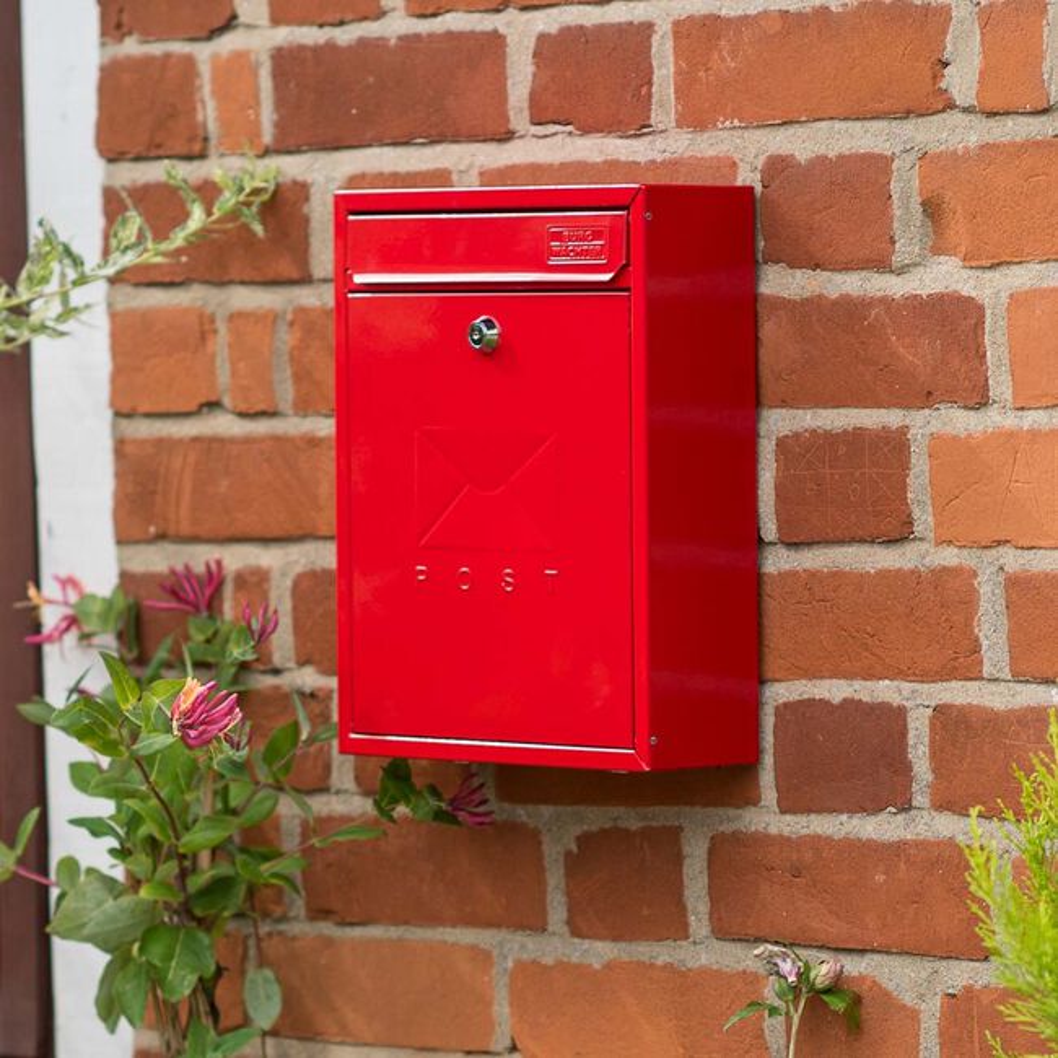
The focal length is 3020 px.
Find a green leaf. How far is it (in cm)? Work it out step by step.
Location: (178, 957)
Edges: (160, 923), (192, 988)
Size in the image = sqrt((192 - 160)**2 + (988 - 923)**2) = 72 px
True size ~ 4.2 cm
Distance = focal length * true size / size in the image = 3020 * 4.2 / 72 = 176.2 cm
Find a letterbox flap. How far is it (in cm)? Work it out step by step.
Location: (484, 246)
Edges: (347, 249), (624, 246)
Size in the image = sqrt((624 - 347)**2 + (249 - 246)**2) = 277 px
True size ~ 15.3 cm
Distance = focal length * true size / size in the image = 3020 * 15.3 / 277 = 166.8 cm
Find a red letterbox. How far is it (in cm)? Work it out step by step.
Location: (546, 474)
Edges: (536, 191), (560, 762)
Size in the image = sqrt((560 - 536)**2 + (762 - 191)**2) = 572 px
True size ~ 31.6 cm
Distance = focal length * true size / size in the image = 3020 * 31.6 / 572 = 166.8 cm
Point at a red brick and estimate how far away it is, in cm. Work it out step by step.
Location: (842, 892)
Edges: (712, 879), (969, 912)
Size in the image = sqrt((969 - 712)**2 + (912 - 879)**2) = 259 px
True size ~ 14.8 cm
Distance = focal length * true size / size in the image = 3020 * 14.8 / 259 = 172.6 cm
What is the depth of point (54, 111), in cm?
188.6
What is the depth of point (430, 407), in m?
1.682
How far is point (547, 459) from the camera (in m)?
1.656
